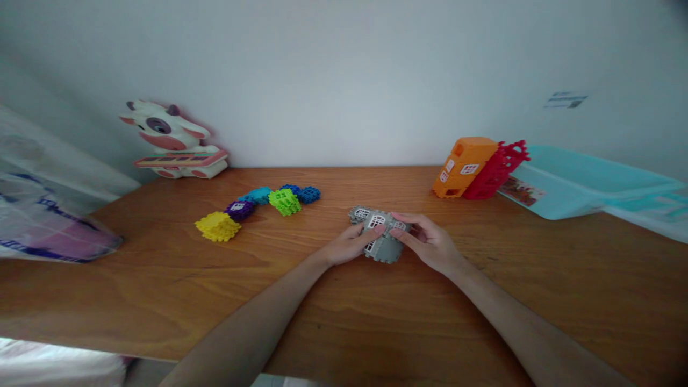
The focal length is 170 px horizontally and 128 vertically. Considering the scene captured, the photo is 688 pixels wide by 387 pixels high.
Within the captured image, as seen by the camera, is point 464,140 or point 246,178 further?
point 246,178

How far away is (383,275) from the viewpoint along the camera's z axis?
11.33 inches

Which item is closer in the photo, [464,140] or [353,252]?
[353,252]

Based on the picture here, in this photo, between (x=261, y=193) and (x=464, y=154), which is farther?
(x=261, y=193)

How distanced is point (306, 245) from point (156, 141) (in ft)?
2.140

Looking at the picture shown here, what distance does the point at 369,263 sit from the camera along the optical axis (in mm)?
304

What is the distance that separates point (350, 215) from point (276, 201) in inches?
6.89

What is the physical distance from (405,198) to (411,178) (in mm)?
113

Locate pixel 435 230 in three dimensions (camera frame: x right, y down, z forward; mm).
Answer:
(146, 85, 252)

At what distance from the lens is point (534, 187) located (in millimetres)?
366

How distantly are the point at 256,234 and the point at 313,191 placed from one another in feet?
0.636

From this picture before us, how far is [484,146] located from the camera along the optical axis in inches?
12.62

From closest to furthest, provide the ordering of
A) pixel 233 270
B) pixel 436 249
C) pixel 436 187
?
pixel 436 249 → pixel 233 270 → pixel 436 187

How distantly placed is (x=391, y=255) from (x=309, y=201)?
270 mm

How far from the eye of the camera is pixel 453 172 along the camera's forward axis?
1.233 feet

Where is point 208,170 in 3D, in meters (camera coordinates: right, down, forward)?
(-0.462, -0.082, 0.590)

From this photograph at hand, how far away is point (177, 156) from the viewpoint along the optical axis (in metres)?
0.572

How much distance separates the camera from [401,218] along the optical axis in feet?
0.861

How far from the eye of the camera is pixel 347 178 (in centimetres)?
55.8

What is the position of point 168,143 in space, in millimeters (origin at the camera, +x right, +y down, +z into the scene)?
(-555, -191, 540)

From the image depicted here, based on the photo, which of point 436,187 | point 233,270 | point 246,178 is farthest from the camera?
point 246,178

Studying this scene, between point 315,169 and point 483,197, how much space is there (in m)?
0.506

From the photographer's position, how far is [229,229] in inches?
14.62
